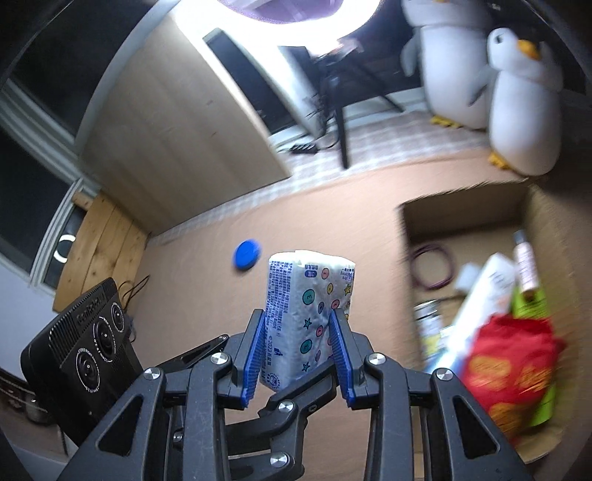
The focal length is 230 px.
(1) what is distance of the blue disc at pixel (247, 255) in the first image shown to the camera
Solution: 14.5 in, roughly.
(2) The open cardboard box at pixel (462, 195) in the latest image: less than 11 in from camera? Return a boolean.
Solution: true
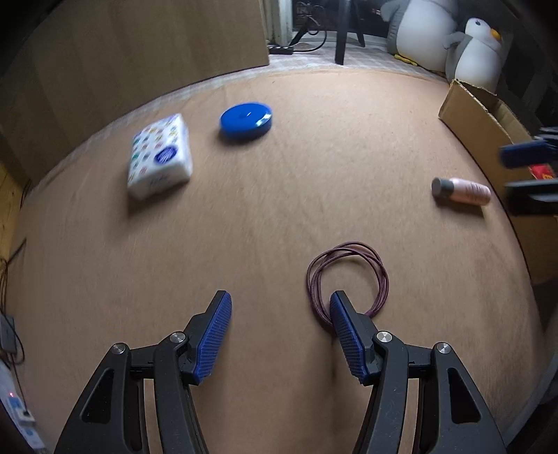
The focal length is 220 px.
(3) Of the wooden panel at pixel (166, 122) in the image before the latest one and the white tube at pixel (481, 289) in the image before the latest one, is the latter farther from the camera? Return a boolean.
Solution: false
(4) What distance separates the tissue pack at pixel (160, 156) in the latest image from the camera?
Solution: 5.8 in, roughly.
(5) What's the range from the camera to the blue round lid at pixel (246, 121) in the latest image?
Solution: It's about 6.9 in away.
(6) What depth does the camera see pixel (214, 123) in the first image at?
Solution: About 13.7 in.
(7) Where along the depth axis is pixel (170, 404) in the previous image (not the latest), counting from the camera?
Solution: That's 2.3 in.
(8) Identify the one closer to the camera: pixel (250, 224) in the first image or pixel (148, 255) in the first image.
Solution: Pretty sure it's pixel (250, 224) in the first image.
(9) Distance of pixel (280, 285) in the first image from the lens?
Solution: About 4.0 in from the camera.
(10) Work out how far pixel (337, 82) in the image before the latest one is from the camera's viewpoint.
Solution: 10.7 in from the camera.
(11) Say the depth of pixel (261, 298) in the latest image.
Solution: Approximately 5.0 in.
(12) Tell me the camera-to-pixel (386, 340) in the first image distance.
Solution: That's 8.5 in.
